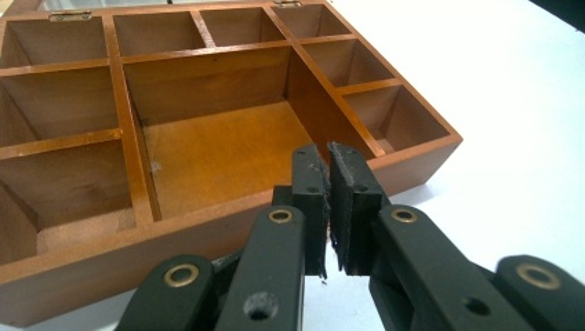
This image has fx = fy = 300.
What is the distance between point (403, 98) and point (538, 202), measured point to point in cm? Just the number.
14.0
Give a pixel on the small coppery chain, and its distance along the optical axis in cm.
no small coppery chain in this image
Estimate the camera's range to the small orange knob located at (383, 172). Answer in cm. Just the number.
no small orange knob in this image
